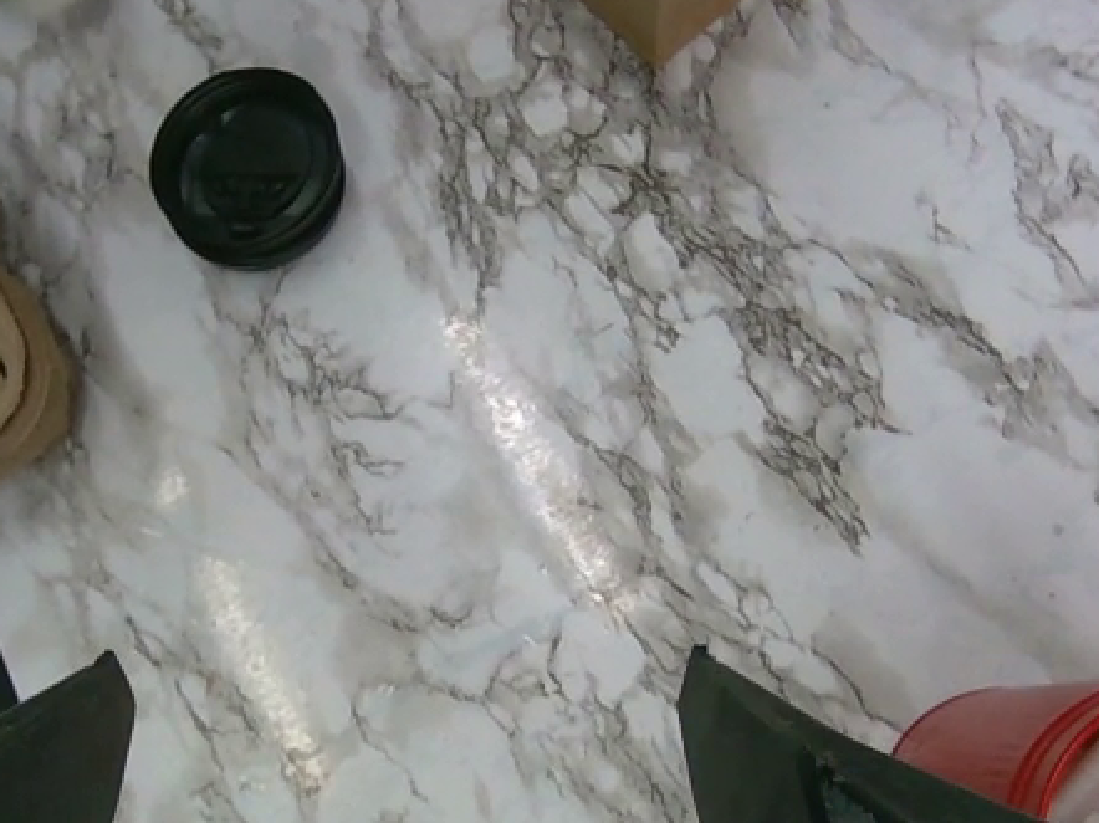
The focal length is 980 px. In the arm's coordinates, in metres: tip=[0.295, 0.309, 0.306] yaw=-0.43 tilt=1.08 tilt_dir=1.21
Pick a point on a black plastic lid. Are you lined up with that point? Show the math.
Black plastic lid: at (244, 167)
Where the gripper would land, going straight down: (524, 736)
Offset right in the image ~ -0.124 m
Offset up in the image ~ 0.271 m
Image right, in the arm's axes = (cos(yaw), sin(yaw)) = (cos(-0.43), sin(-0.43)) = (0.909, -0.417)
Image up, in the arm's axes = (-sin(yaw), cos(yaw)) = (0.417, 0.909)
Move = offset right * image right + offset up * image up = -0.124 * (0.909, -0.417) + 0.271 * (0.417, 0.909) = (0.000, 0.298) m
Goal = tip + move = (0.295, 0.309) + (0.000, 0.298) = (0.295, 0.607) m
Length of the move = sqrt(0.000**2 + 0.298**2) = 0.298 m
Lined up (within 0.02 m)? 0.298 >= 0.02, so no
